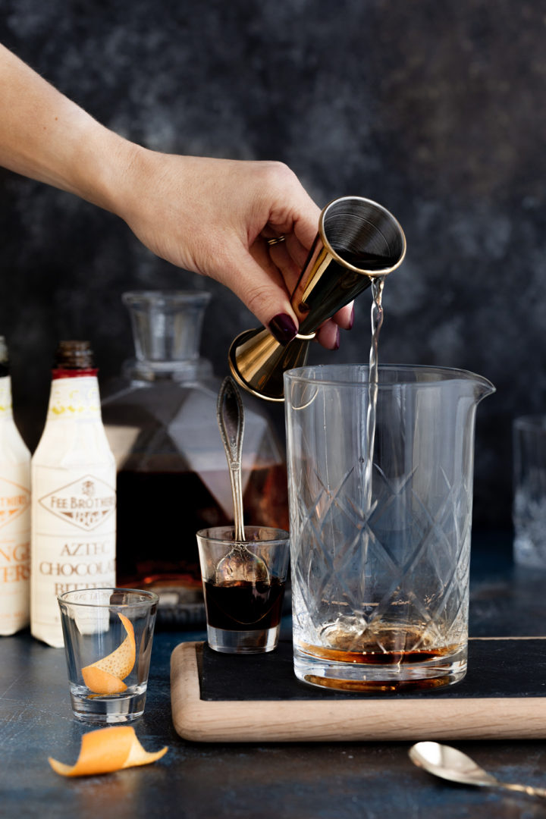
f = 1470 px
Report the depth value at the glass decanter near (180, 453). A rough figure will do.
82 cm
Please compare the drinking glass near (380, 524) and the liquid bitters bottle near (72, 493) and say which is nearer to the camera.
The drinking glass
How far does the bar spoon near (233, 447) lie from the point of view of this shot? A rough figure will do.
75 cm
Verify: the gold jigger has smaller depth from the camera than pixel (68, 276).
Yes
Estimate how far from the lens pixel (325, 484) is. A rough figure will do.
66 cm
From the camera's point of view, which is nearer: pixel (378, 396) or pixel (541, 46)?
Pixel (378, 396)
